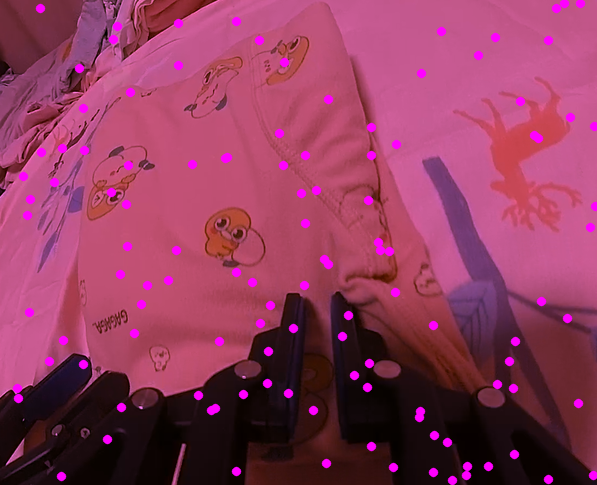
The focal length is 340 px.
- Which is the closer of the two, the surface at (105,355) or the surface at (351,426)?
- The surface at (351,426)
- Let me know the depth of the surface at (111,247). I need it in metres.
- About 0.150m
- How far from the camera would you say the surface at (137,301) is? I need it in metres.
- About 0.136m
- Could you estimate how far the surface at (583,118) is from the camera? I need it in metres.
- About 0.103m
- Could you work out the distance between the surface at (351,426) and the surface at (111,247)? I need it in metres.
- About 0.140m
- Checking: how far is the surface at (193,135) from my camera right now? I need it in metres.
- About 0.168m
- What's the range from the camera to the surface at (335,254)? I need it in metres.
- About 0.116m
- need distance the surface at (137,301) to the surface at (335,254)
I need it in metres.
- About 0.090m
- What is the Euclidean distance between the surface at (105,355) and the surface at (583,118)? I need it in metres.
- About 0.258m
